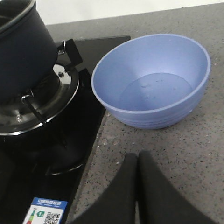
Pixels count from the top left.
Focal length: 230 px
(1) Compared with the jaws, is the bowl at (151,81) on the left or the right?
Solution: Right.
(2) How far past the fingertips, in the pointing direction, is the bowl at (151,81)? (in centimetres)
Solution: 25.0 cm.
